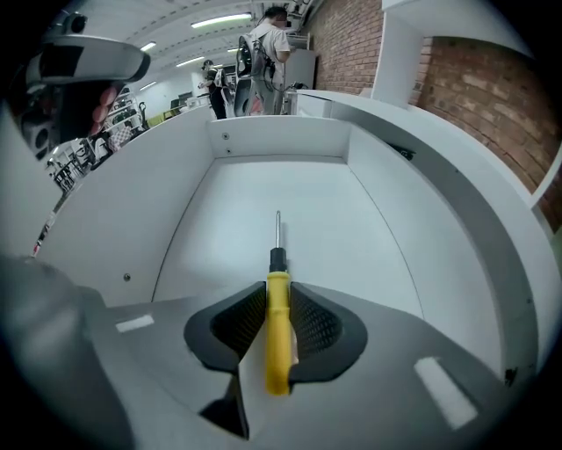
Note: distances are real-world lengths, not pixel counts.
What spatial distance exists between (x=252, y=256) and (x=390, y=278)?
162 millimetres

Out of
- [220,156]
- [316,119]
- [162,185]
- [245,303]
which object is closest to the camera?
[245,303]

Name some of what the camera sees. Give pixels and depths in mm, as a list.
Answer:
- open white drawer (263,148): 259 mm
- screwdriver (277,325): 97 mm

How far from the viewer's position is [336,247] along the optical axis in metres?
0.149

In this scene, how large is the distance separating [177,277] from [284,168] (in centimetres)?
23.8

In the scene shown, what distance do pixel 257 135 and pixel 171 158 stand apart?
0.164 m

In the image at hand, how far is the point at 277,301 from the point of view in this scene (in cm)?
10.6

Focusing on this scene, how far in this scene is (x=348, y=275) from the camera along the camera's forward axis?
0.129 m

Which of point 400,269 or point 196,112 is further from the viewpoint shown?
point 196,112

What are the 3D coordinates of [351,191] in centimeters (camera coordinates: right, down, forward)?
(12.1, -5.5, 20.8)

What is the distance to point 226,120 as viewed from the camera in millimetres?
209

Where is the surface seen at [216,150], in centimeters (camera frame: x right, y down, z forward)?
(-14.0, -16.0, 25.5)

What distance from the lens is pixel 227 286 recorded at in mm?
122

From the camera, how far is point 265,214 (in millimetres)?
177

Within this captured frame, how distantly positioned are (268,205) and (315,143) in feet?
0.595

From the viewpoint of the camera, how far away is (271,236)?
0.158 meters

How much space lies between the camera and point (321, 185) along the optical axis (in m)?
0.213

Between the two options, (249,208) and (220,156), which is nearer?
(249,208)
